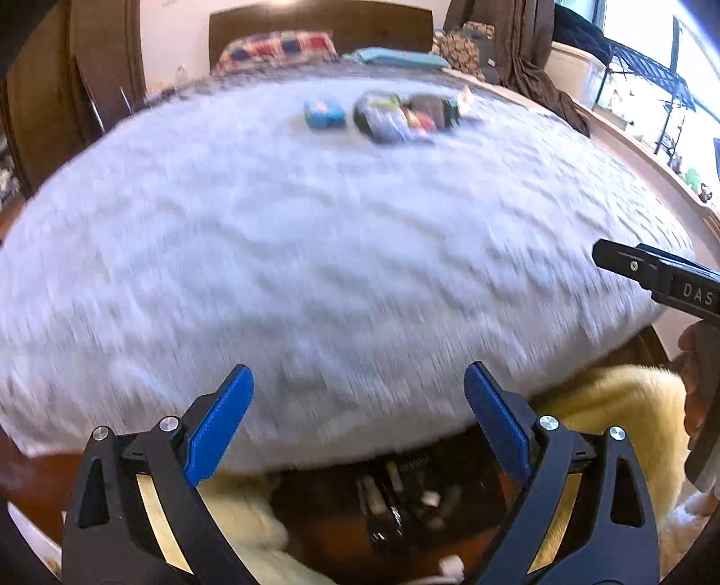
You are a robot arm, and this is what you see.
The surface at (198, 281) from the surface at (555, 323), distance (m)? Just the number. 0.22
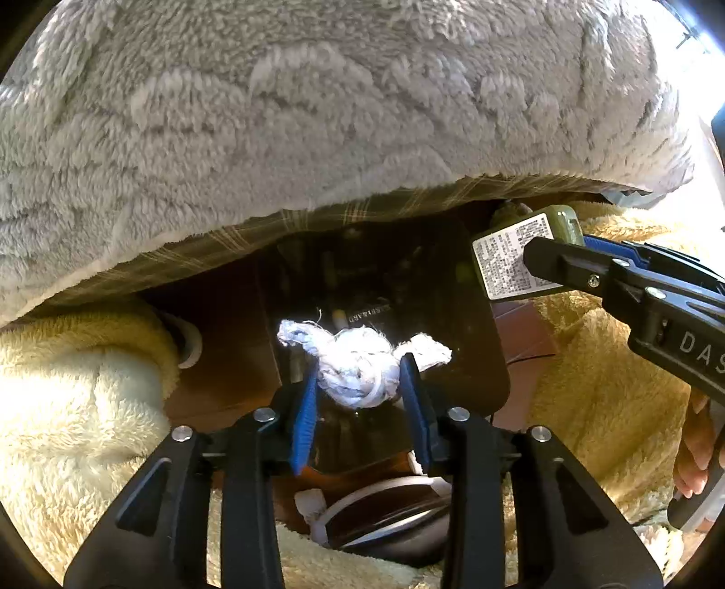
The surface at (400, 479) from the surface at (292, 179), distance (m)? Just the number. 0.43
